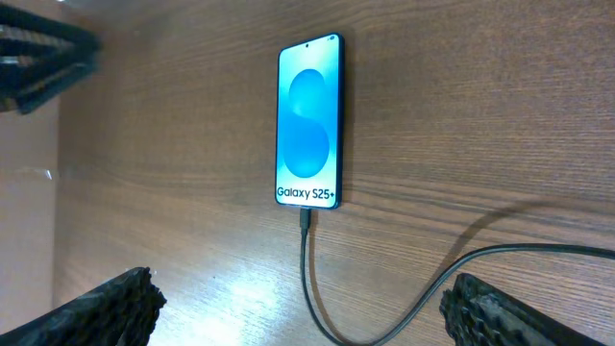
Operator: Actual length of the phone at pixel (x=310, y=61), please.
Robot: ~6.2 inches
